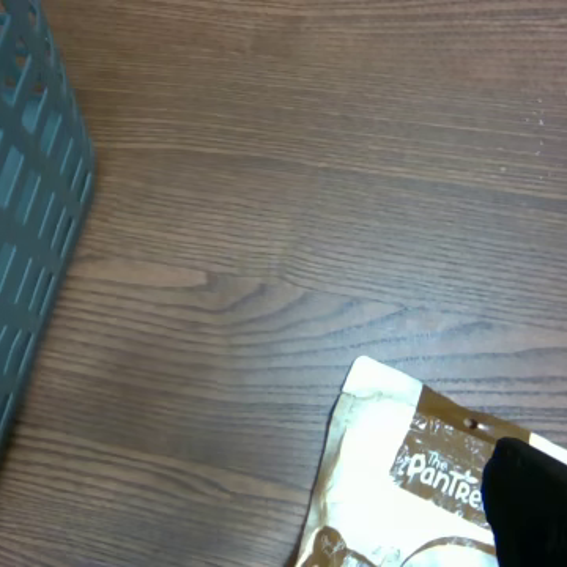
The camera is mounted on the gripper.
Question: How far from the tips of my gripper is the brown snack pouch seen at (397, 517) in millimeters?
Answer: 258 mm

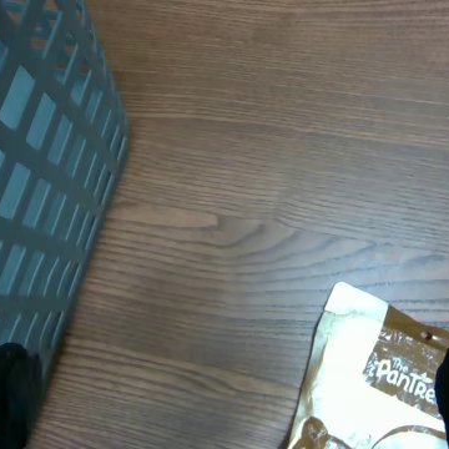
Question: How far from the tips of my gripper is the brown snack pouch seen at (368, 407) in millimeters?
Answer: 257 mm

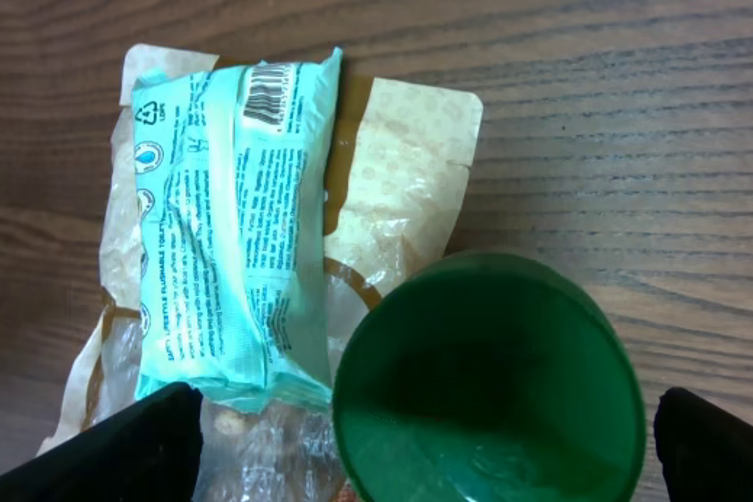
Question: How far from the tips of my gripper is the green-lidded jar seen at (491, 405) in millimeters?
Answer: 11 mm

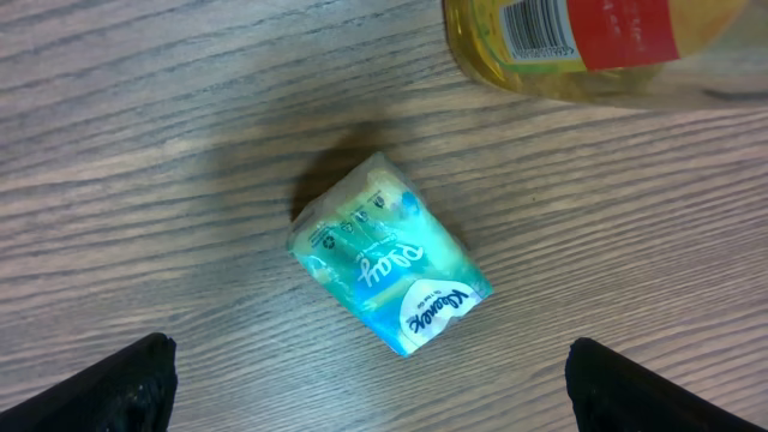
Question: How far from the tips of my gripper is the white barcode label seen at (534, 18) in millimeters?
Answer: 90 mm

